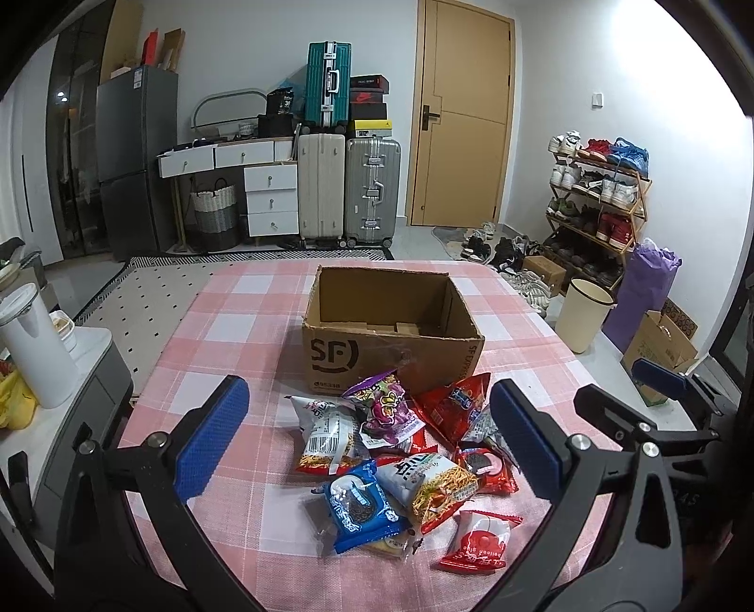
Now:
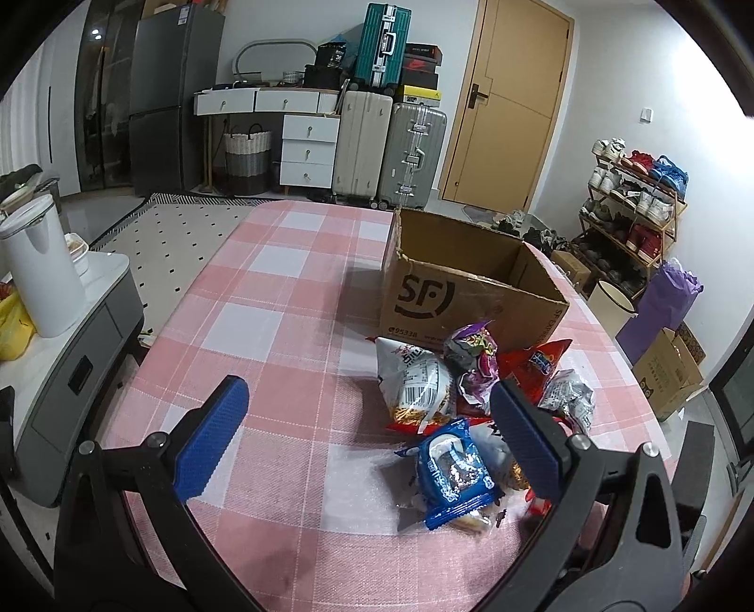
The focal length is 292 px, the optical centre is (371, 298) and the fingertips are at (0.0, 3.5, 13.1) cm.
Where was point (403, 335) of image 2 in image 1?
[328, 387]
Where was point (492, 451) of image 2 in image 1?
[396, 488]
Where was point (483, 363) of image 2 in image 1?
[377, 412]
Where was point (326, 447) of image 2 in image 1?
[263, 487]
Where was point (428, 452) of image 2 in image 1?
[330, 490]
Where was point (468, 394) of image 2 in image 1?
[374, 439]
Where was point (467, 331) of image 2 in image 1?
[361, 385]
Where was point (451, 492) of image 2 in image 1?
[352, 524]
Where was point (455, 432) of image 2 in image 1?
[358, 473]
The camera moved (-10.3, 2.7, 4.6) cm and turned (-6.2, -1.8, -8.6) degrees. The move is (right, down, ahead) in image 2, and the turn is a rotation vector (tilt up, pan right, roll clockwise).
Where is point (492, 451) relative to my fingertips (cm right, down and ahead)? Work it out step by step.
Same point in image 1: (396, 488)
Lens distortion: too large to triangulate
Depth by eye ≈ 21.7 cm
Right of the camera ≈ 10.8 cm
Down from the camera ≈ 13.7 cm
From the fingertips = (right, down, depth) - fingertips = (10.8, 13.7, 21.7) - (0.0, 3.5, 13.1) = (10.8, 10.2, 8.6) cm
Between the fingers? no
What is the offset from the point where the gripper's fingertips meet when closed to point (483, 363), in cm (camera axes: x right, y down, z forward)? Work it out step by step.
Same point in image 1: (377, 412)
Lens distortion: too large to triangulate
Depth by eye ≈ 24.8 cm
Right of the camera ≈ 10.2 cm
Down from the camera ≈ 6.0 cm
From the fingertips = (right, down, depth) - fingertips = (10.2, 6.0, 24.8) - (0.0, 3.5, 13.1) = (10.2, 2.5, 11.7) cm
Between the fingers? no
